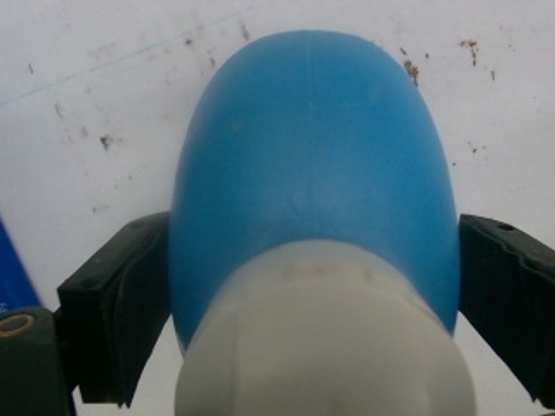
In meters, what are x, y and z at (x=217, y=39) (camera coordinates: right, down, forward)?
(-0.033, -0.093, 0.207)

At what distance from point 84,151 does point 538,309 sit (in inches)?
9.09

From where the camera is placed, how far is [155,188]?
0.227 metres

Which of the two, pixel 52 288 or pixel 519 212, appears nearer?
pixel 519 212

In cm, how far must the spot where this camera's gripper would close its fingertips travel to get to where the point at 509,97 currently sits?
16.7

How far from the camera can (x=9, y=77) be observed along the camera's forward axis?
0.709 ft

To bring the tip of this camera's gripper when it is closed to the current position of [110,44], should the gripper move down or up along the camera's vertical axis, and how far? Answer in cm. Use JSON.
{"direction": "up", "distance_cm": 10.0}

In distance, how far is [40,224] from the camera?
9.24 inches

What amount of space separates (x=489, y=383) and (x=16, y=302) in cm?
30.5

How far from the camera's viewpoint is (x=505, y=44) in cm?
20.2

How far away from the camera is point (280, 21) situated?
0.670ft

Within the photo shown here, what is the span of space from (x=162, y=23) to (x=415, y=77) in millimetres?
143

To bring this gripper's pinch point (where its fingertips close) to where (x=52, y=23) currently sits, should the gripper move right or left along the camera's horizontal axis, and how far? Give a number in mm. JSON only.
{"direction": "left", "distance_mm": 135}

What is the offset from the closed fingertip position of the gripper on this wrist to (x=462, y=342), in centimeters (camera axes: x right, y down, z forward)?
(11.0, 7.9, 12.8)

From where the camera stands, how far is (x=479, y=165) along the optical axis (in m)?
0.217

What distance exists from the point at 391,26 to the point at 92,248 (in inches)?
8.64

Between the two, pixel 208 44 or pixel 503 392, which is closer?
pixel 208 44

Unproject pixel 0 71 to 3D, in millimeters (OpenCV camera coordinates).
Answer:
(-160, -79, 216)

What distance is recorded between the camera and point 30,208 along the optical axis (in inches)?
9.16

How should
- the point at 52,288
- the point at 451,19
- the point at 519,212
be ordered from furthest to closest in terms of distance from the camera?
the point at 52,288
the point at 519,212
the point at 451,19

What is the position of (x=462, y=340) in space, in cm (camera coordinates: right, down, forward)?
(11.9, 8.5, 24.1)

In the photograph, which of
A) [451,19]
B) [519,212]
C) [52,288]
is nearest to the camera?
[451,19]

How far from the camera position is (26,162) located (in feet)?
0.742

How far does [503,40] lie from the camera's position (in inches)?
7.95

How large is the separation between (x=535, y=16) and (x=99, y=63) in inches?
9.41

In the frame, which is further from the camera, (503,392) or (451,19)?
(503,392)

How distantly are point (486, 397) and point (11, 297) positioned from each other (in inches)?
12.16
